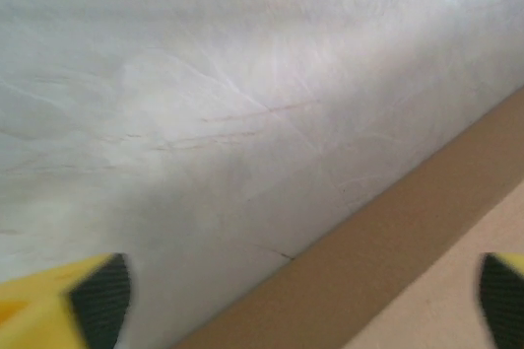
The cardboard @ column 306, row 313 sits 28 millimetres from the gripper's fingertips.
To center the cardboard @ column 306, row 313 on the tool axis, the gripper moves 1 millimetre right and 26 millimetres down.
